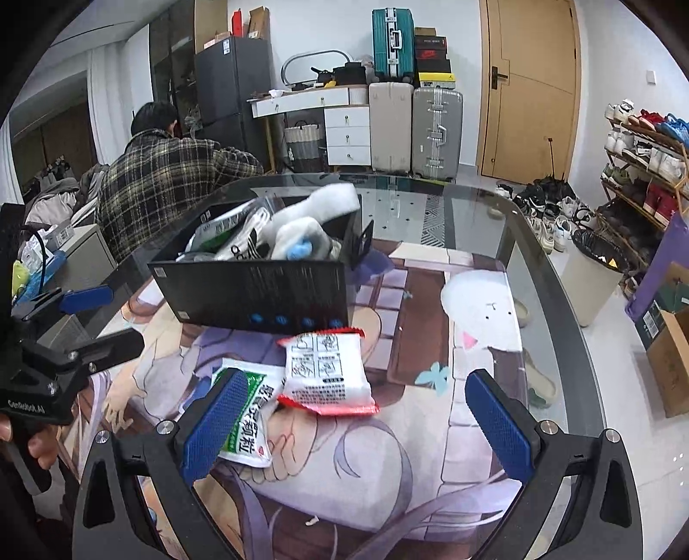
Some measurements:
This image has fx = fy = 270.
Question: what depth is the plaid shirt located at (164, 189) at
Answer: 61.4 centimetres.

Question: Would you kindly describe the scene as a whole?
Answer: A glass table covered with an illustrated mat stands in a room, with a filled open box and two packets resting on it. A person sits with their back to the camera on the left, while suitcases, a desk and a closed door are visible at the back. Shoes are arranged on a rack and on the floor to the right.

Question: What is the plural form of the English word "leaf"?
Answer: The plural form of "leaf" is "leaves".

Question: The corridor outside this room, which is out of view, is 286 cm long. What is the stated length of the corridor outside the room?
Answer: The corridor is stated to be 286 cm long.

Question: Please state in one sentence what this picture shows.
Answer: The picture shows a gripper with blue pads facing a glass table that holds an open box and two small packets, inside a furnished room.

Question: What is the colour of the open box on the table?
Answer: The open box on the table is black.

